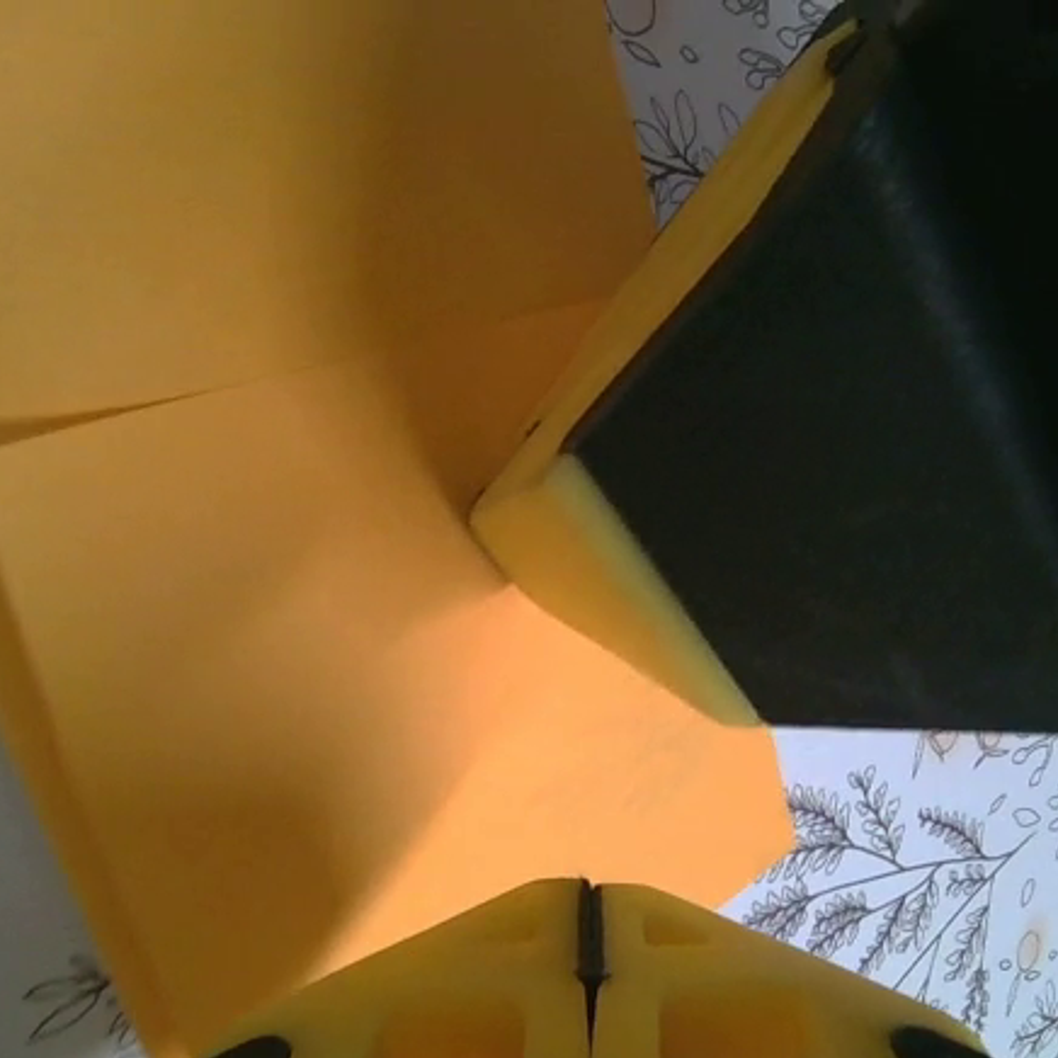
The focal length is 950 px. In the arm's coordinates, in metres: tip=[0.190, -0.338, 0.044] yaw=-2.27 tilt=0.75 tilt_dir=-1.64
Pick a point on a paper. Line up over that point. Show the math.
Paper: pixel (333, 738)
Spot straight below the gripper: (441, 853)
Offset right in the picture ~ -0.014 m
Offset up in the picture ~ 0.016 m
Picture right, in the arm's axes = (cos(yaw), sin(yaw)) = (cos(-2.27), sin(-2.27)) = (-0.644, -0.765)
Picture up, in the arm's axes = (-sin(yaw), cos(yaw)) = (0.765, -0.644)
Move = offset right * picture right + offset up * picture up = -0.014 * (-0.644, -0.765) + 0.016 * (0.765, -0.644) = (0.021, 0.000) m
Target = tip + move = (0.190, -0.338) + (0.021, 0.000) = (0.211, -0.338) m
Length of the move = sqrt(0.021**2 + 0.000**2) = 0.021 m
Already lined up (within 0.02 m)? 0.021 >= 0.02, so no
